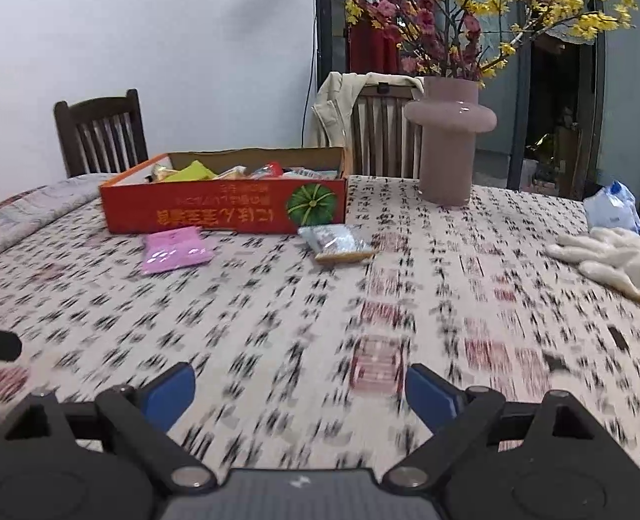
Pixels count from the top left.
Find the depth of the spot at pixel (546, 173). Roughly 123.8 inches
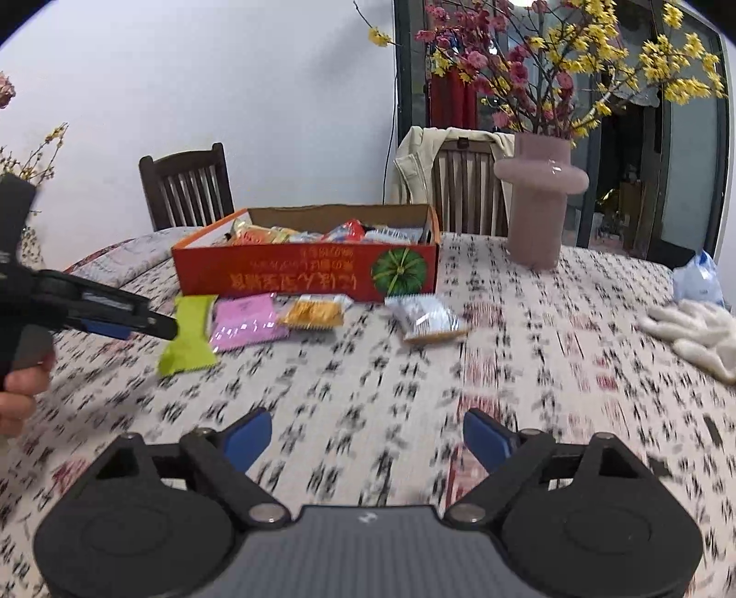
Find the depth of the spot at pixel (623, 228). Roughly 106.6 inches
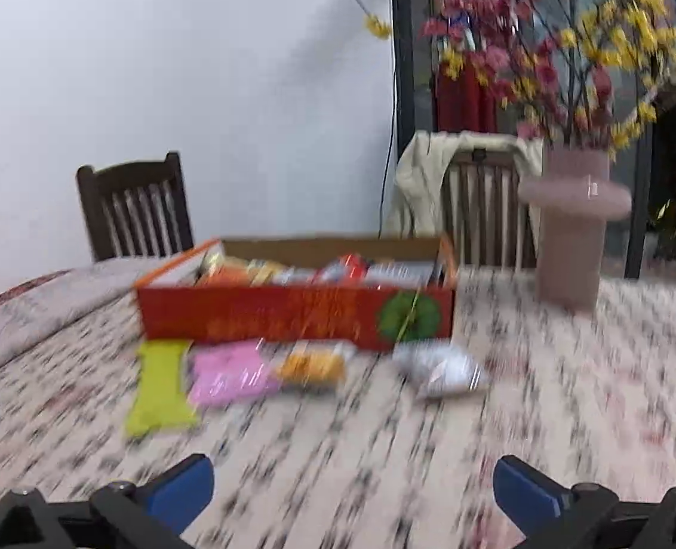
Find the depth of the spot at pixel (118, 430). Roughly 11.4 inches
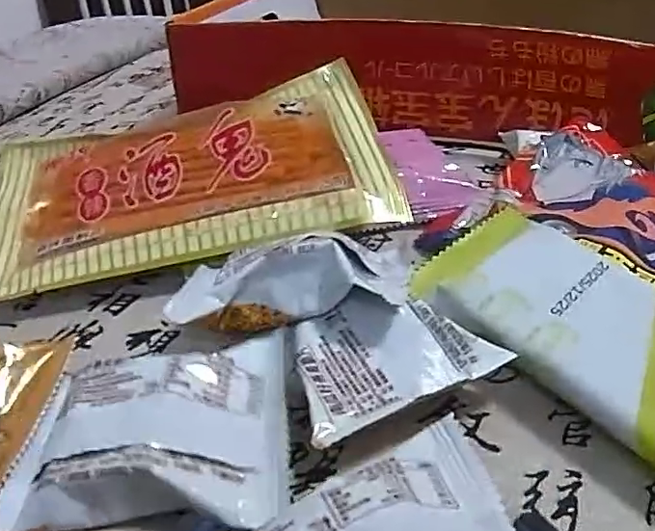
Find the depth of the spot at pixel (375, 173). Roughly 10.4 inches
